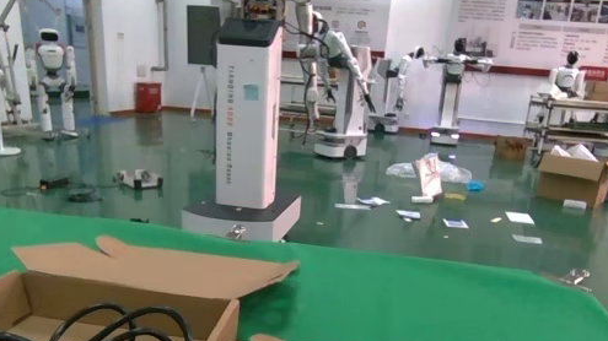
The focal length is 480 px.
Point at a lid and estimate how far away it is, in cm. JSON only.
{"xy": [79, 259], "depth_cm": 60.7}
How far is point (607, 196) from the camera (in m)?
4.66
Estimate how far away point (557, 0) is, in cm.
609.3
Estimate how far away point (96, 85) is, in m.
6.27
